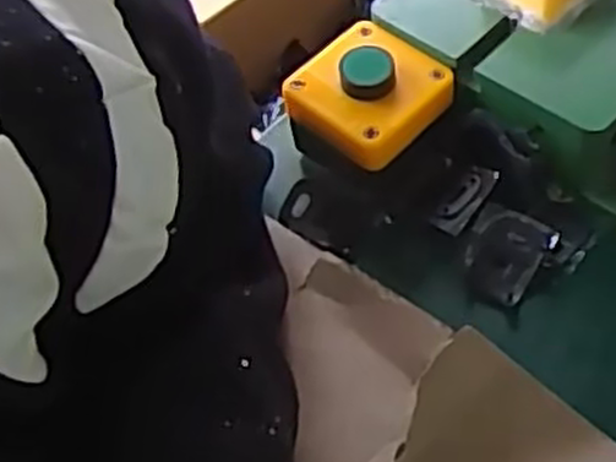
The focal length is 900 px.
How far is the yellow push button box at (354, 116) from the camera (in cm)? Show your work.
Edges: (320, 140), (416, 47)
Physical size ~ 7.2 cm
Size in the image = sqrt((416 - 320)**2 + (140 - 47)**2) = 134 px
Distance from the camera = focal length * physical size / size in the image = 900 * 7.2 / 134 = 48.4 cm
